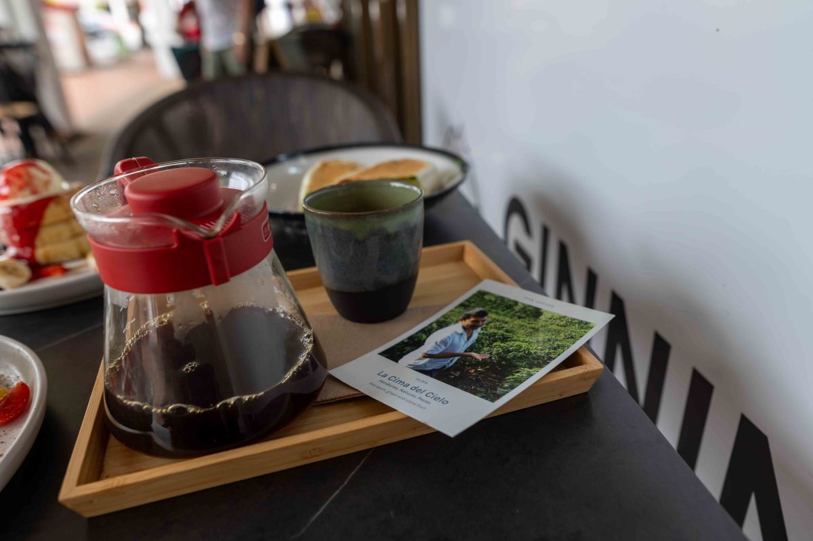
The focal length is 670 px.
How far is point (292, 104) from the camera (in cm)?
96.5
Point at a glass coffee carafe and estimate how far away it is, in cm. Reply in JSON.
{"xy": [196, 306], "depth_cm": 32.2}
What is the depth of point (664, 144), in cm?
47.1
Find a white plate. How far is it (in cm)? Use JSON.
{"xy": [358, 153], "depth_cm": 71.2}
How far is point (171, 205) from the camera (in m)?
0.297
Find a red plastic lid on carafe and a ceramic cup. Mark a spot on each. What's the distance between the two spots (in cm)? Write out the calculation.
Red plastic lid on carafe: at (186, 243), depth ≈ 29.4 cm
Ceramic cup: at (366, 245), depth ≈ 40.7 cm
Gap in the image plane ≈ 7.3 cm
Depth gap = 40.7 − 29.4 = 11.3 cm
Total distance = √(gap in the image plane² + depth gap²) = √(7.3² + 11.3²) = 13.5 cm
